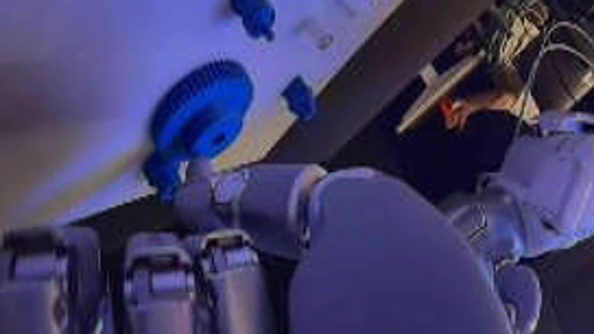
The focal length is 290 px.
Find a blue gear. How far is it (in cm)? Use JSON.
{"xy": [206, 112], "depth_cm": 14.4}
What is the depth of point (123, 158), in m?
0.15
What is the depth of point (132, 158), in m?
0.15
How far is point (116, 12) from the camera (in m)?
0.08
